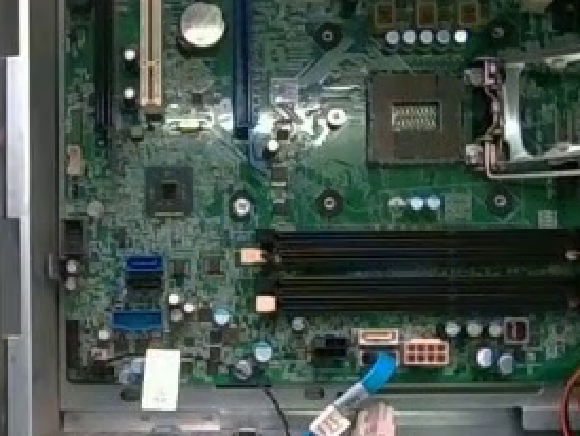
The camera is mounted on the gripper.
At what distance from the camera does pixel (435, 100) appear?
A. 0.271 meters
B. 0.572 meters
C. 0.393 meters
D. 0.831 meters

C

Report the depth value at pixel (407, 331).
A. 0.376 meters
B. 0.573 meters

A

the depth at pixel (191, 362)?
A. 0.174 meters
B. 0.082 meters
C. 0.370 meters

C

